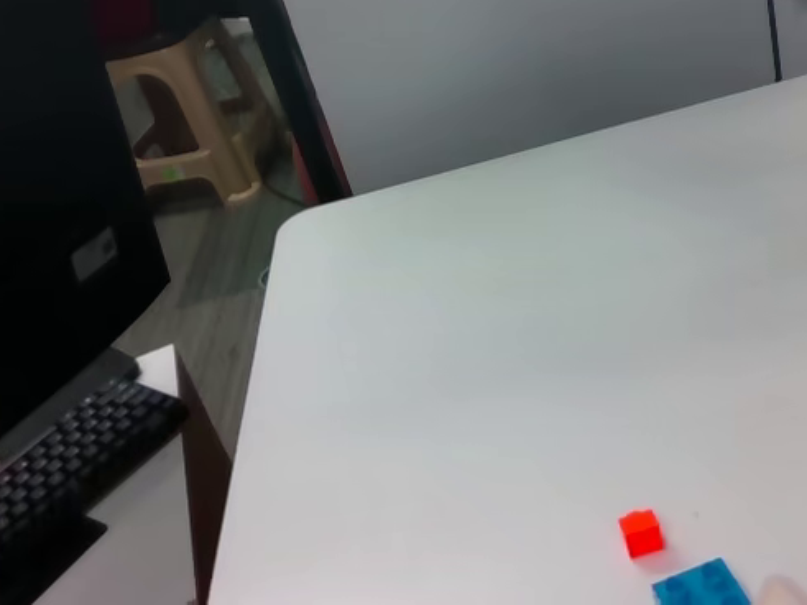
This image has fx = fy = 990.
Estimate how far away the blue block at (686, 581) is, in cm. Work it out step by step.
Real span ≈ 3.0 cm
Edge pixels: (658, 581), (737, 581)
Span in pixels = 737 − 658 = 79 px
Distance = focal length × real span / span in pixels = 990 × 3.0 / 79 = 37.6 cm
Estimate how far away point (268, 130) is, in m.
2.883
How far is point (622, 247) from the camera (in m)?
0.626
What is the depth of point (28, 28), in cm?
79.1
